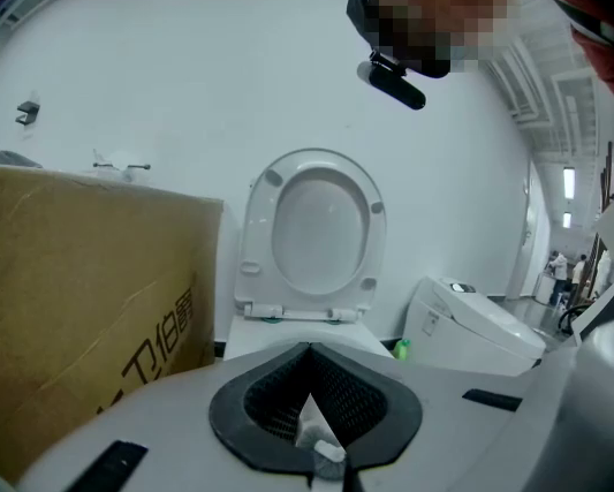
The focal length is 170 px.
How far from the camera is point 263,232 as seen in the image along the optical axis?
14.12 inches

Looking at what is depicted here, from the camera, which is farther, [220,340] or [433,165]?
[433,165]

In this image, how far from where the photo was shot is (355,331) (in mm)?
422

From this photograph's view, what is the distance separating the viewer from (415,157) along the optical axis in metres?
0.711

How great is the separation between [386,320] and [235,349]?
2.683 ft

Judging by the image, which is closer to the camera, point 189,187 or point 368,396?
point 368,396

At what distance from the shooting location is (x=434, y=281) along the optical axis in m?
0.696

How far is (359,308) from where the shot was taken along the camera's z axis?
43.8 cm

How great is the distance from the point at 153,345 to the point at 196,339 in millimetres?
221

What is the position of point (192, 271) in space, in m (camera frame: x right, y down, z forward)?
(-0.258, 0.055, 0.349)

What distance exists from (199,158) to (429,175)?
997 mm

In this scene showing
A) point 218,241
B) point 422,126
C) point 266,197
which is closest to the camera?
point 266,197

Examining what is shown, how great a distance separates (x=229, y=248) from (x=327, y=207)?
37.1cm

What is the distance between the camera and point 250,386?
0.056 metres

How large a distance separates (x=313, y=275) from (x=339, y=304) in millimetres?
107

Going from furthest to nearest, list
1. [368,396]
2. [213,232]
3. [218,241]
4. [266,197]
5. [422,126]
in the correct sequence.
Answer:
[422,126], [218,241], [213,232], [266,197], [368,396]

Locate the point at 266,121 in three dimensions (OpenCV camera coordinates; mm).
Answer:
(-138, -440, 539)

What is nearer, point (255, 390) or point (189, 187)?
point (255, 390)

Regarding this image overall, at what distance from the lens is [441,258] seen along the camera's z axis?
857mm

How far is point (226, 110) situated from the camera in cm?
49.4

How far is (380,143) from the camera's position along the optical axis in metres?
0.658

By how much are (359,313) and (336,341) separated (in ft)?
0.325

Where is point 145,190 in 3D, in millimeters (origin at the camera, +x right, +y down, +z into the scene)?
(-172, -63, 144)
